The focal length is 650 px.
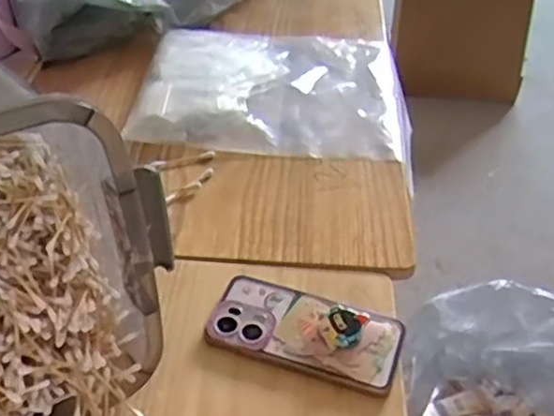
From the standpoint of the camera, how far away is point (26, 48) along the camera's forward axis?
0.90 meters

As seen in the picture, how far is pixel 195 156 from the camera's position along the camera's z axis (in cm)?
76.0

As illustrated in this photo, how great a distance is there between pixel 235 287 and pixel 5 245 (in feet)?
0.69

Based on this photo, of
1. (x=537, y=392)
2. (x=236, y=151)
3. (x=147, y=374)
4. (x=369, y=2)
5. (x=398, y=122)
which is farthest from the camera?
(x=369, y=2)

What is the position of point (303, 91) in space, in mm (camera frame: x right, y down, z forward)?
(35, -153, 857)

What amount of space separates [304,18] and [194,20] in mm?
197

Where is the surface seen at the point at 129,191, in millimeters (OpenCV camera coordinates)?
(-96, -11, 428)

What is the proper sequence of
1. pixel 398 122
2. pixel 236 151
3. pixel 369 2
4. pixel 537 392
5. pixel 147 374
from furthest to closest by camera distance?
pixel 369 2 > pixel 537 392 > pixel 398 122 > pixel 236 151 > pixel 147 374

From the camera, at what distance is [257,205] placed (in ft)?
2.31

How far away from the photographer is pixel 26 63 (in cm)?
91.1

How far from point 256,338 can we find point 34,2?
1.960ft

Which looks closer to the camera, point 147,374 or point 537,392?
point 147,374

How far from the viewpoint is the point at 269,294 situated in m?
0.59

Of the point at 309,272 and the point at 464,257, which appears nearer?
the point at 309,272

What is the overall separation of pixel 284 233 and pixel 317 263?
0.05 meters

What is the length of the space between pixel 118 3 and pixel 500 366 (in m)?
0.76

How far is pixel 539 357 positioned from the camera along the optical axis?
94.6 centimetres

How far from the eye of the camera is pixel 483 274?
1.55m

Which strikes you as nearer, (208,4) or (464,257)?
(208,4)

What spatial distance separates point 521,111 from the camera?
198.9 cm

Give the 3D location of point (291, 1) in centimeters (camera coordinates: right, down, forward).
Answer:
(2.5, -35.3, 111.7)

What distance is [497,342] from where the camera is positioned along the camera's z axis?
37.94 inches

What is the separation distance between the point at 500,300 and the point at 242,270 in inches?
21.02
